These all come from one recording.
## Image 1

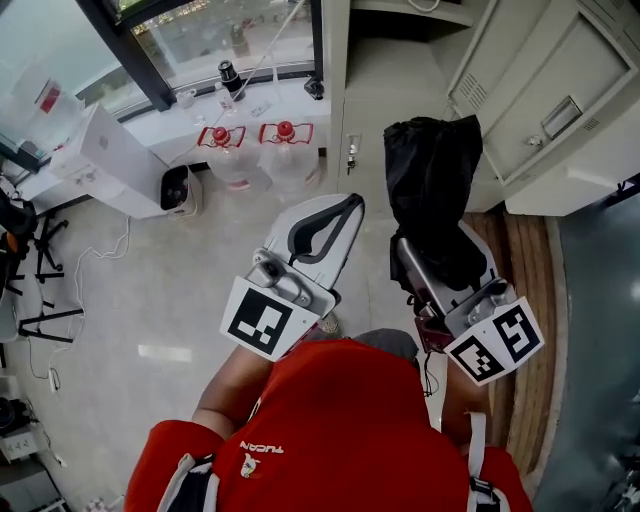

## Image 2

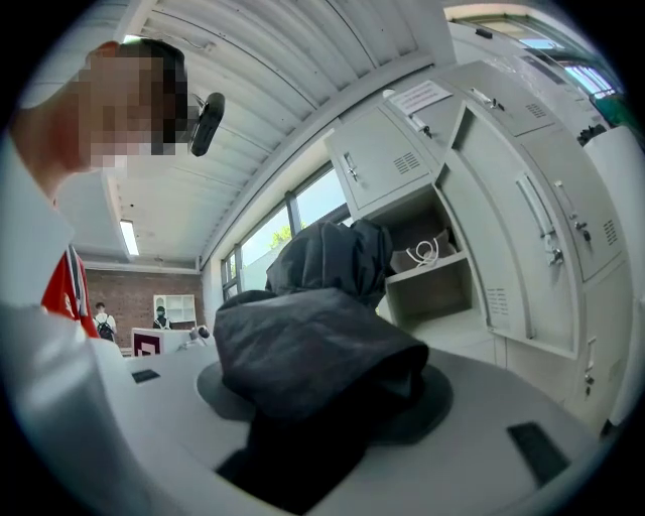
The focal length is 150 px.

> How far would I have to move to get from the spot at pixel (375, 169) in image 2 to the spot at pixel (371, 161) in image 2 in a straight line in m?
Approx. 0.040 metres
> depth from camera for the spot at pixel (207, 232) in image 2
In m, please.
Approx. 2.575 metres
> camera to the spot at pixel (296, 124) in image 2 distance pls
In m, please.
Approx. 1.320 metres
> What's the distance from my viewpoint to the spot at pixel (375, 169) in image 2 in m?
Approx. 0.456 metres
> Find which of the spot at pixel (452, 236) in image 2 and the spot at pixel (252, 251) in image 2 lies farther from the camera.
The spot at pixel (252, 251) in image 2
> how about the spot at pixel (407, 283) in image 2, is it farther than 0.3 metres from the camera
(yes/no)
Yes
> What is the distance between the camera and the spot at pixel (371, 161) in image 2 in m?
Approx. 0.465 metres
